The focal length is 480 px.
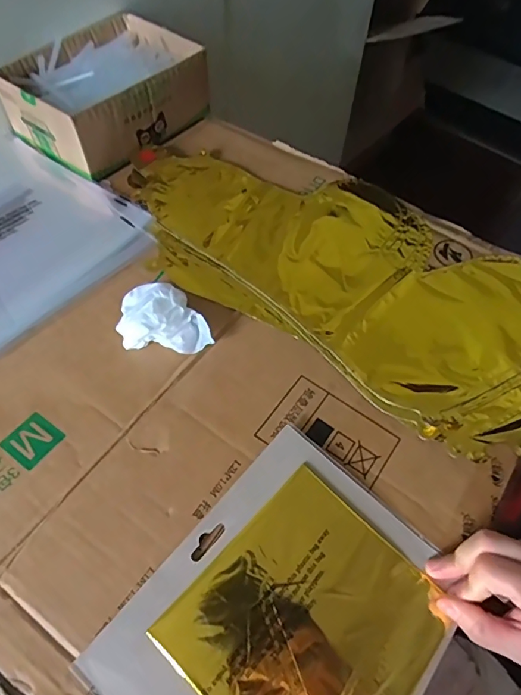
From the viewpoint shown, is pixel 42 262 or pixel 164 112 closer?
pixel 42 262

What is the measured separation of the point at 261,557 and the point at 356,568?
0.062m

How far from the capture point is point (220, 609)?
280 millimetres

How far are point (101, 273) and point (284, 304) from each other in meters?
0.167

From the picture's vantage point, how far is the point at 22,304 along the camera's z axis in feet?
1.345

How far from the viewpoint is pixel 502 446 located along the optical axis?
0.359 m

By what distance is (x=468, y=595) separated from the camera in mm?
285

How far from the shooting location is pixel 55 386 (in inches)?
14.44

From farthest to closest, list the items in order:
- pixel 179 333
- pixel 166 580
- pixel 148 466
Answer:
pixel 179 333, pixel 148 466, pixel 166 580

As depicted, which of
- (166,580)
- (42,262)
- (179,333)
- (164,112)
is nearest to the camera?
(166,580)

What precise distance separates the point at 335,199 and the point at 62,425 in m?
0.339

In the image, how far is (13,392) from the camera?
14.32 inches

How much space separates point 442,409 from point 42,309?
0.340 metres

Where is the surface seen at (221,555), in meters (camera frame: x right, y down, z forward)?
(-0.025, 0.132, 0.296)

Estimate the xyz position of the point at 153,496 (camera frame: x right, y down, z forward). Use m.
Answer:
(-0.073, 0.102, 0.321)

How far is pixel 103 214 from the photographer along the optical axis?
0.463 meters

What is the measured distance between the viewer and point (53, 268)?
0.430 meters

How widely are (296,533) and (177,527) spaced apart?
0.079 metres

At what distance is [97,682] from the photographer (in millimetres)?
260

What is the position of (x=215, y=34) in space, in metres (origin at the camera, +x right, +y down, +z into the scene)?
(-0.067, -0.463, 0.727)

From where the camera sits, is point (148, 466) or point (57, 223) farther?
point (57, 223)

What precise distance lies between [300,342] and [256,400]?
66 mm

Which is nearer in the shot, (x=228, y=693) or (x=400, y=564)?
(x=228, y=693)
